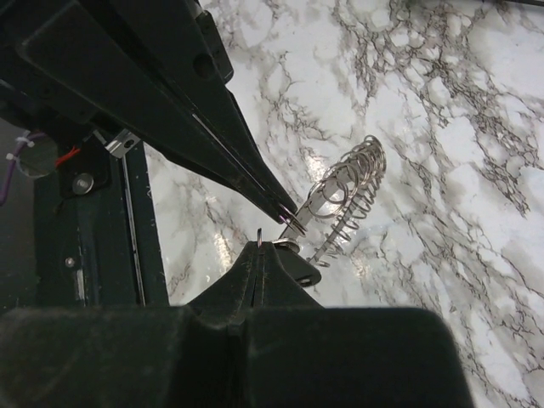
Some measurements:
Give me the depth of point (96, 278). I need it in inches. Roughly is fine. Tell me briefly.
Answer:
Seen from the camera, point (96, 278) lies at a depth of 15 in.
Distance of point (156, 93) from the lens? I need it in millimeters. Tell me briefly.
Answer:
Point (156, 93) is at a depth of 116 mm.
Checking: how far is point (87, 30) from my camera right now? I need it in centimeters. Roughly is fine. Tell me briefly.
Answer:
The distance from the camera to point (87, 30) is 9 cm.
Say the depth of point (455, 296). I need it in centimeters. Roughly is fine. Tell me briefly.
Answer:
Point (455, 296) lies at roughly 31 cm from the camera.
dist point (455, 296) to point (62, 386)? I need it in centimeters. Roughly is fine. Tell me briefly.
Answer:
The straight-line distance between point (455, 296) and point (62, 386) is 35 cm.
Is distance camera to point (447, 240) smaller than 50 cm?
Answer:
yes
